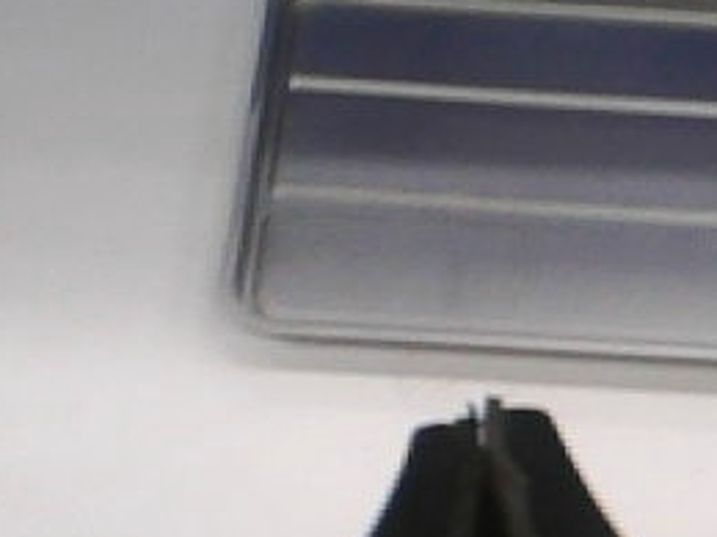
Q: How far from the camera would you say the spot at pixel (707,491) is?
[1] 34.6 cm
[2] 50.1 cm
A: 1
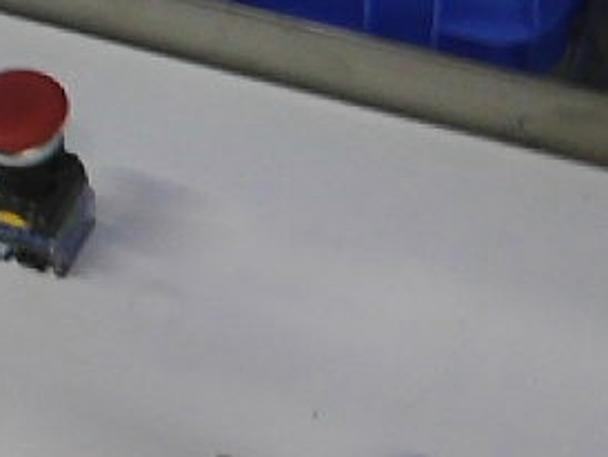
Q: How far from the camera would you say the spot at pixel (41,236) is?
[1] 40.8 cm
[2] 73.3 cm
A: 1
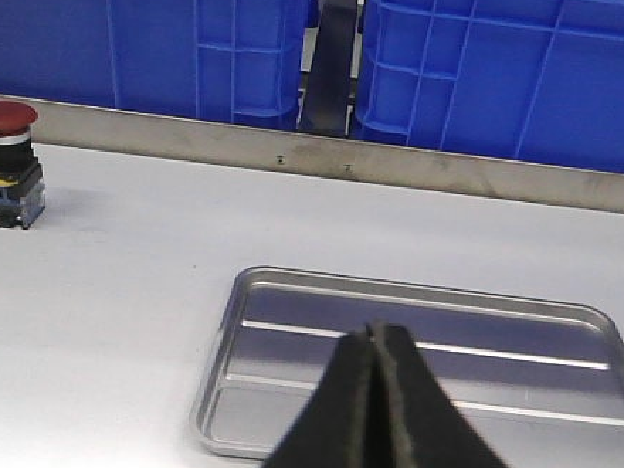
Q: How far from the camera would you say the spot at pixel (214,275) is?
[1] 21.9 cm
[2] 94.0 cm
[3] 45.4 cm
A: 3
